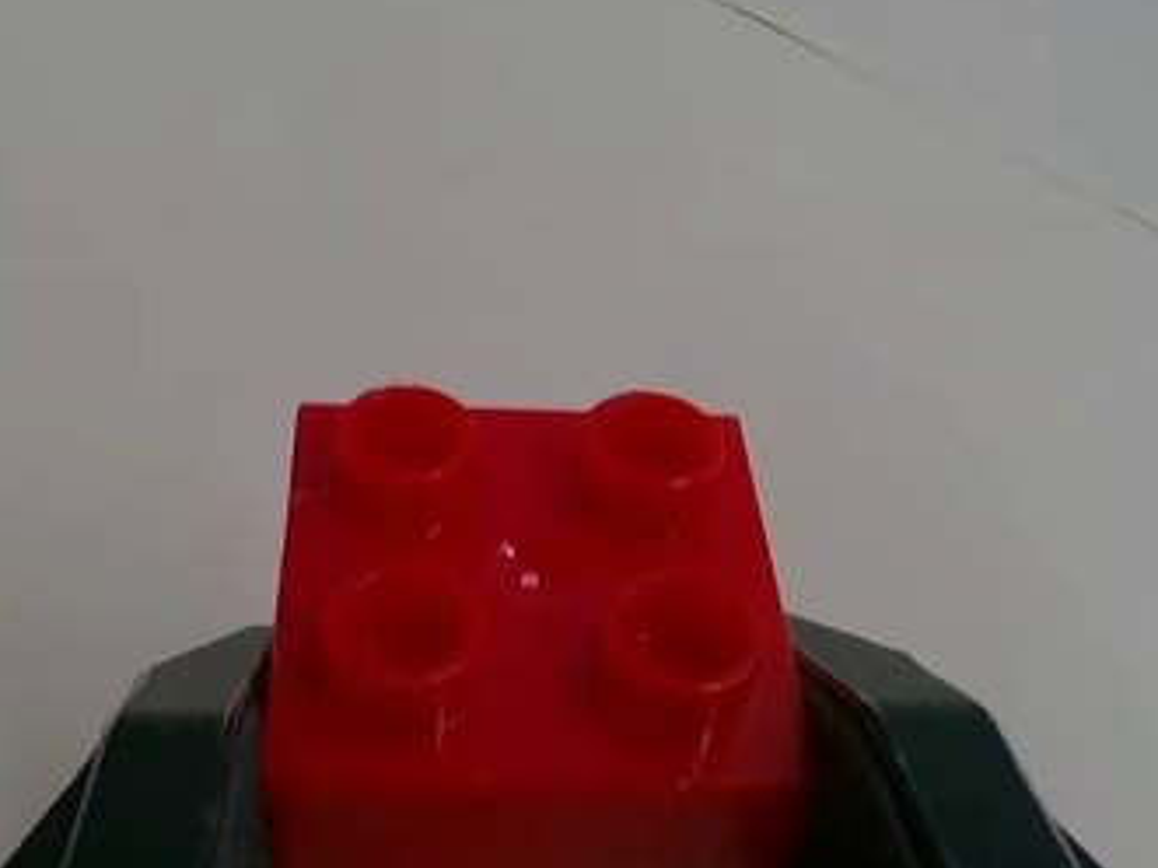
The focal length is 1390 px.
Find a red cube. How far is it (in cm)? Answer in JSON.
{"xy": [523, 705], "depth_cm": 7.7}
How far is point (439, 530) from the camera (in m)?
0.09
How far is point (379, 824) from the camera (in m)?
0.08
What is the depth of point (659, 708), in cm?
7.4
